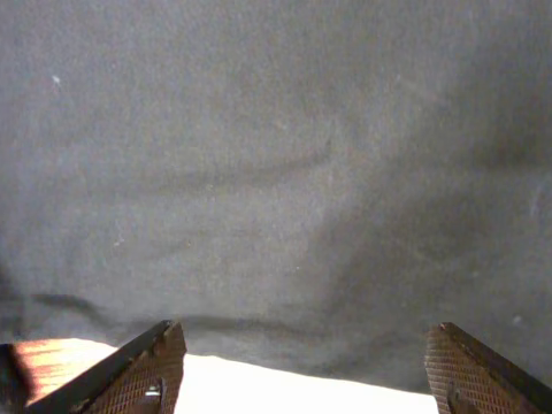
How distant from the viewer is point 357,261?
0.566 ft

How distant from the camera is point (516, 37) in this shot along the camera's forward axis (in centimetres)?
13.1

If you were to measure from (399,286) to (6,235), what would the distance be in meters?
0.255

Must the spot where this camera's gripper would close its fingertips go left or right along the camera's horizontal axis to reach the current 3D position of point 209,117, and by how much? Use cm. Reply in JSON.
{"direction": "left", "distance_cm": 3.9}

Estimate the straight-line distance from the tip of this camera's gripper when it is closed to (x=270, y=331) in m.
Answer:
0.110

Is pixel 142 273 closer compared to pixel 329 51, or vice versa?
pixel 329 51

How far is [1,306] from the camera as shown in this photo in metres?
0.281

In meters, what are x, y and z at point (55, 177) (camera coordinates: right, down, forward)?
(-0.131, -0.018, 0.233)

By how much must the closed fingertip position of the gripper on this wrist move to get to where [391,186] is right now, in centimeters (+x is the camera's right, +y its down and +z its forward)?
(4.3, -4.3, 6.4)

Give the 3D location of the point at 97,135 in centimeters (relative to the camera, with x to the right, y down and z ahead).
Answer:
(-9.9, -4.0, 21.5)

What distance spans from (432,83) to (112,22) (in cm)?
16.1

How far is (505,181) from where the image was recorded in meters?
0.142

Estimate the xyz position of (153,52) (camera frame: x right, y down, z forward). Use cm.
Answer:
(-6.1, -7.7, 19.0)

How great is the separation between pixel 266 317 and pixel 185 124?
0.108 meters

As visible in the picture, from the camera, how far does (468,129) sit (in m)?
0.143

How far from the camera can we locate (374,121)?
157 mm

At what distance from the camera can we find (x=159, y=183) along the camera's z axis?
0.205m

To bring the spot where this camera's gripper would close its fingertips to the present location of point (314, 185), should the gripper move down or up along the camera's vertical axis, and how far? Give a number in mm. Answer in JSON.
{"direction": "up", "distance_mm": 44}

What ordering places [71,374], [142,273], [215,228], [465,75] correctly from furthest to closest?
1. [71,374]
2. [142,273]
3. [215,228]
4. [465,75]

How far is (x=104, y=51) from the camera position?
0.201 metres

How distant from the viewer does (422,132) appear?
0.150m

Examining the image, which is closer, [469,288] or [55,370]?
[469,288]

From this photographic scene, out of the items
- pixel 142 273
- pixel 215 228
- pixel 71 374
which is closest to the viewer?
pixel 215 228

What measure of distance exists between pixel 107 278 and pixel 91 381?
184 mm

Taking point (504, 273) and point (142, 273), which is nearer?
point (504, 273)

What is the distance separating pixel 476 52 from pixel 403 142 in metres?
0.043

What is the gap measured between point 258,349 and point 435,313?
0.096 m
